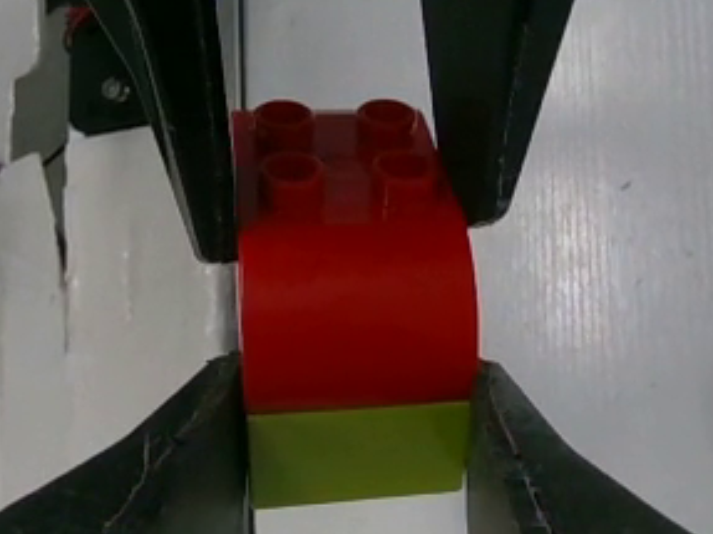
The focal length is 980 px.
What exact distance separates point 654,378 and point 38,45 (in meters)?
0.359

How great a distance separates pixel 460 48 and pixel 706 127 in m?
0.236

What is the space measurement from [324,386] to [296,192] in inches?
1.04

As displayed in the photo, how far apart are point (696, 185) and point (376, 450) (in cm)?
24.2

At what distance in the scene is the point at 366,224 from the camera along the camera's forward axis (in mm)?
134

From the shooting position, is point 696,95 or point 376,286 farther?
point 696,95

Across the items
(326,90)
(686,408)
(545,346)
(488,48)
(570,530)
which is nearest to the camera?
(570,530)

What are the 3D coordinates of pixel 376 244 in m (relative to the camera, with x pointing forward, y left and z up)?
(0.132, -0.003, 0.003)

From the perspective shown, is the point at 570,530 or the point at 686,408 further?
the point at 686,408

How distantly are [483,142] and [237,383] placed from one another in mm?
47

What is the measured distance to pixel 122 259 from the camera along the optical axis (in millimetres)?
453

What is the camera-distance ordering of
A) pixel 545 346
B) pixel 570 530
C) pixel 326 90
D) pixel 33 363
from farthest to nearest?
pixel 33 363
pixel 326 90
pixel 545 346
pixel 570 530

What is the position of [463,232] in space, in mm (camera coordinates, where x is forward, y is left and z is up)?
(134, -15, 5)

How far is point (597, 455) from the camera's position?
0.344 meters

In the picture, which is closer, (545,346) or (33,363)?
(545,346)

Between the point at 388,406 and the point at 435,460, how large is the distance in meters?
0.013

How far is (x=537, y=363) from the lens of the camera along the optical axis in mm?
359

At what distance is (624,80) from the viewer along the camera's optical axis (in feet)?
1.174

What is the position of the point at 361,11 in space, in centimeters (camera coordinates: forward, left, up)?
(41.7, -0.2, 10.9)

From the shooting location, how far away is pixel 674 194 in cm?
34.4

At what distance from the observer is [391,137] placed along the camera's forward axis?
15.1 centimetres

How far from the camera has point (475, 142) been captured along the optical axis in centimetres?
13.4

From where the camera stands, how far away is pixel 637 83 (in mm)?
356
